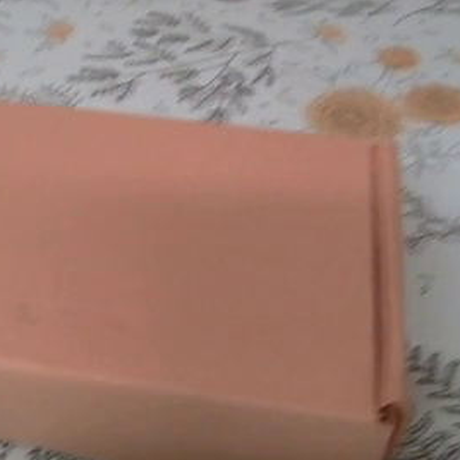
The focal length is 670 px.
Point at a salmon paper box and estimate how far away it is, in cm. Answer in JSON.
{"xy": [133, 292], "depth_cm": 17.7}
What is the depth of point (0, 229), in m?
0.193
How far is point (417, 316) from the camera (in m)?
0.221
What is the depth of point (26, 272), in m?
0.182
